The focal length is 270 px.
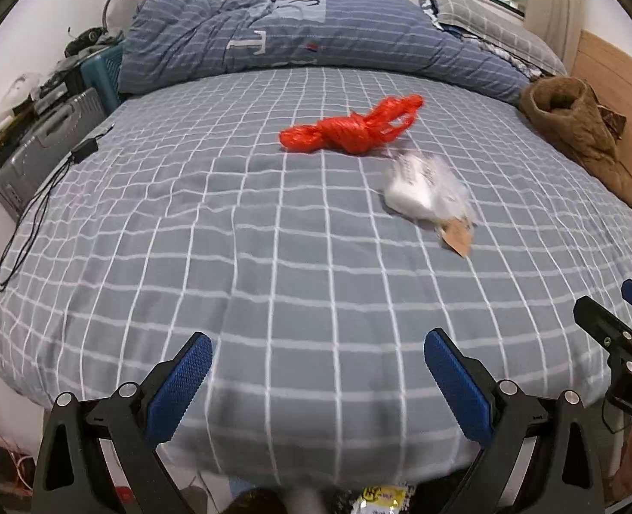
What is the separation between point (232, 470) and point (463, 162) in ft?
1.57

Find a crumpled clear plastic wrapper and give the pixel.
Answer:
(427, 187)

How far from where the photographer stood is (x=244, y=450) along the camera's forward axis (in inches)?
5.91

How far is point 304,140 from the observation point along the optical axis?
0.33m

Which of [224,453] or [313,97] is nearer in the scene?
[224,453]

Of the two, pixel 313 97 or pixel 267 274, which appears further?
pixel 313 97

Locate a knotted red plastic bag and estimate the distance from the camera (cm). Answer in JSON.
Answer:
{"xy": [349, 126], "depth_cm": 31.3}

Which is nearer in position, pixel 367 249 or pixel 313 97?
pixel 367 249

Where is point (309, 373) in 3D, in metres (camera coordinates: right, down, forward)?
(-0.005, 0.082, 0.174)

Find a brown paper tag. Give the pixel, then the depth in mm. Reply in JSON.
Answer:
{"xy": [458, 236], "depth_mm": 249}

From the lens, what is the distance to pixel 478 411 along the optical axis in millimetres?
60

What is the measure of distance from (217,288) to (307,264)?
0.268 feet

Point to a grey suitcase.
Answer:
(39, 148)

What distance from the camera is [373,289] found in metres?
0.22

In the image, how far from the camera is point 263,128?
0.40 metres

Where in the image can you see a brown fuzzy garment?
(578, 122)

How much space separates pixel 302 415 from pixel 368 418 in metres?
0.05

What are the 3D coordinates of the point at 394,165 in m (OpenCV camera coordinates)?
(0.089, -0.103, 0.279)

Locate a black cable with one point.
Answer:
(37,226)

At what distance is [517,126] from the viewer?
1.728ft

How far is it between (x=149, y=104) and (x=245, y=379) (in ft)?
2.66

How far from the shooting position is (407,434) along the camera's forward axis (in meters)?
0.15

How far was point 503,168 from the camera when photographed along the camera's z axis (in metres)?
0.35
